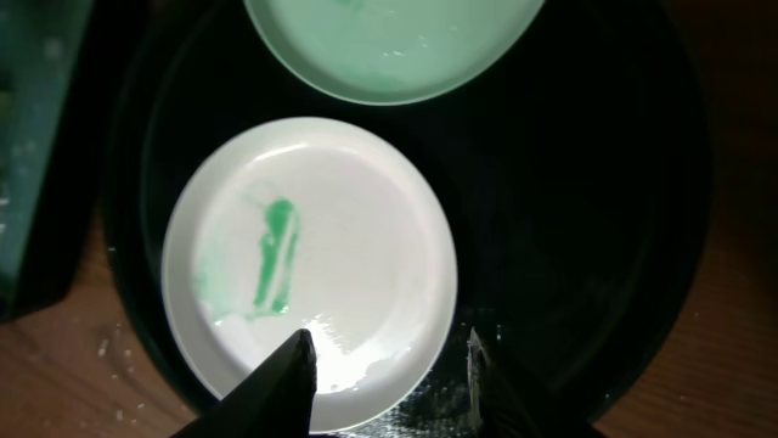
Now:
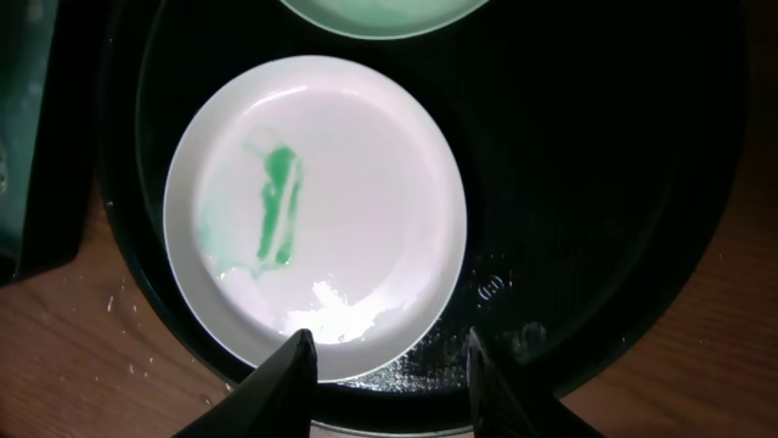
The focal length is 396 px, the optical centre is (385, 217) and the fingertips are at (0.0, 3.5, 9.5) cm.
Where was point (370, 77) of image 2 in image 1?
[367, 138]
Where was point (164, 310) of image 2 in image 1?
[158, 355]
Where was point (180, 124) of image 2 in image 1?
[184, 175]
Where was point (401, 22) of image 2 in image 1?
[399, 89]
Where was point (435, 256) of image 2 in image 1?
[426, 308]
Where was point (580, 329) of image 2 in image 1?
[567, 383]
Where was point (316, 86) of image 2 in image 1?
[316, 144]
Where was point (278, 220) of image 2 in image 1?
[276, 270]
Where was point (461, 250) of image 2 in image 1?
[451, 303]
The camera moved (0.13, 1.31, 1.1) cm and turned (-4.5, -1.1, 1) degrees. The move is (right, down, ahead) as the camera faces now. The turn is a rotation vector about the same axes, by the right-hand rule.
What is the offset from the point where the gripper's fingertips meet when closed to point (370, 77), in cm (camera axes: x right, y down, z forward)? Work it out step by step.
Match in image 1: (367, 138)
Lens distortion: small
Corrected for the turn = (367, 138) rotated by (4.5, 1.1, -1) degrees = (373, 105)
Shift in y = 105 - 77 = 28 px
Pixels from centre = 105 - 217 = -112 px
Depth = (focal length * move down - pixels from centre * move ahead) / shift = (396 * 1.31 - (-112) * 1.1) / 28 = (518.76 - (-123.2)) / 28 = 641.96 / 28 = 22.9 cm
Right of the camera = (x - centre x) * depth / focal length = (370 - 385) * 22.9 / 396 = -0.9 cm
Down from the camera = (y - centre y) * depth / focal length = (77 - 217) * 22.9 / 396 = -8.1 cm
Offset = (right, down, depth) - fingertips = (-0.9, -8.1, 22.9) - (0.0, 3.5, 9.5) = (-0.9, -11.6, 13.4) cm
Between the fingers? no
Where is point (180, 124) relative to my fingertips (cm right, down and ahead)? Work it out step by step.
Match in image 1: (184, 175)
Lens distortion: small
Corrected for the turn = (184, 175) rotated by (4.5, 1.1, -1) degrees = (190, 147)
Shift in y = 147 - 124 = 23 px
Pixels from centre = 147 - 217 = -70 px
Depth = (focal length * move down - pixels from centre * move ahead) / shift = (396 * 1.31 - (-70) * 1.1) / 23 = (518.76 - (-77)) / 23 = 595.76 / 23 = 25.9 cm
Right of the camera = (x - centre x) * depth / focal length = (180 - 385) * 25.9 / 396 = -13.4 cm
Down from the camera = (y - centre y) * depth / focal length = (124 - 217) * 25.9 / 396 = -6.1 cm
Offset = (right, down, depth) - fingertips = (-13.4, -6.1, 25.9) - (0.0, 3.5, 9.5) = (-13.4, -9.6, 16.4) cm
Between the fingers? no
